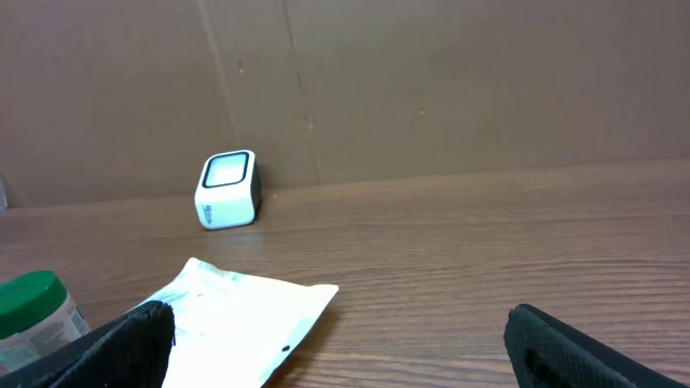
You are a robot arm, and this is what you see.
**Question:** Depth reading at the white pouch at pixel 245,316? [centimeters]
**Answer:** Around 33.0 centimeters.

**Question:** Tell me the sideways offset of the white pouch at pixel 245,316 relative to the end effector. [centimeters]
**Answer:** 9.3 centimeters left.

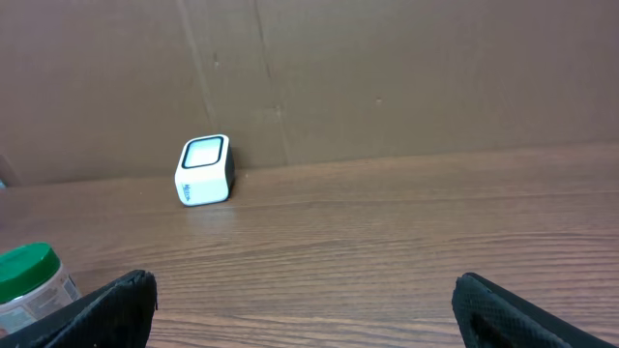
**Question:** Depth reading at the green-lidded jar at pixel 40,290? [centimeters]
**Answer:** Around 31.9 centimeters.

**Question:** Tell me the sideways offset of the green-lidded jar at pixel 40,290 relative to the end effector. [centimeters]
**Answer:** 27.5 centimeters left.

